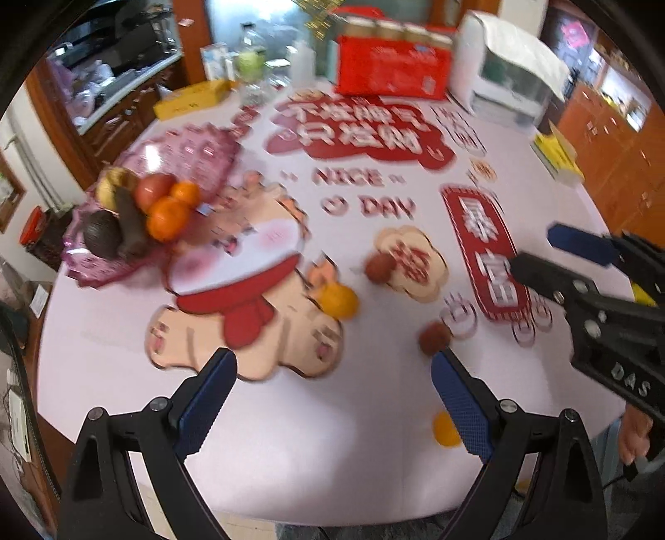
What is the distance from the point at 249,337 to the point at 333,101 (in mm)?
503

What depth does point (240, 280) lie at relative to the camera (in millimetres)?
254

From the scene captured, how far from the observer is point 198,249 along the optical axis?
272mm

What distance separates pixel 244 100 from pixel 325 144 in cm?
27.2

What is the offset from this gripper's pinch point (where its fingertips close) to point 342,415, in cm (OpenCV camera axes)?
(1.0, 7.9, 6.7)

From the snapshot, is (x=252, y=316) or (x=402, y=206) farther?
(x=402, y=206)

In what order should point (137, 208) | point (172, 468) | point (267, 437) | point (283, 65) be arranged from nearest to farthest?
point (172, 468) → point (267, 437) → point (137, 208) → point (283, 65)

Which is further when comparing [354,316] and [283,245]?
[283,245]

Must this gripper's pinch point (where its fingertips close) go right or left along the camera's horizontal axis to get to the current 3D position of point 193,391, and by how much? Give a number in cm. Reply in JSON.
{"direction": "left", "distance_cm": 4.9}

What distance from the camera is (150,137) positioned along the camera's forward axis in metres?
0.42

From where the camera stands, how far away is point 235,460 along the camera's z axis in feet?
0.57

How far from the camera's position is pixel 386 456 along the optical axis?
18.0cm

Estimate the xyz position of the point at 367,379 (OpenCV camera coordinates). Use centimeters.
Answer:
(3.2, 8.6, 21.2)

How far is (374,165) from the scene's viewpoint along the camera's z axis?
1.124ft

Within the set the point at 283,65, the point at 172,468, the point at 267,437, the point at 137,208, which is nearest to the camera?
the point at 172,468

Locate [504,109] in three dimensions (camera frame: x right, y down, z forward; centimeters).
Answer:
(44.4, -44.2, 42.7)

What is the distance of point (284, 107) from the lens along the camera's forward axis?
1.434 ft

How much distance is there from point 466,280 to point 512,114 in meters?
0.58

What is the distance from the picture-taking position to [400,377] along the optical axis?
0.21 meters

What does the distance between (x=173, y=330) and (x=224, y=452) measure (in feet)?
0.43

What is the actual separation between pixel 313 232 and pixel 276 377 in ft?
0.53

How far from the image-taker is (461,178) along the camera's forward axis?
0.34 meters

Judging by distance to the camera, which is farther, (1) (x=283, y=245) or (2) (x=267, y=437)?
(1) (x=283, y=245)

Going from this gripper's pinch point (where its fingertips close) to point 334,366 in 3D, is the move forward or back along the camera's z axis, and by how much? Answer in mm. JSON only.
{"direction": "forward", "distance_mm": 87}

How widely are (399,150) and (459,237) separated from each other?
0.18 metres

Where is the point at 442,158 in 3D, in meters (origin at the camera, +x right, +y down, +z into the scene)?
(0.187, -0.208, 0.364)

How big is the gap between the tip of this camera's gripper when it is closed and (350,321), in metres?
0.11
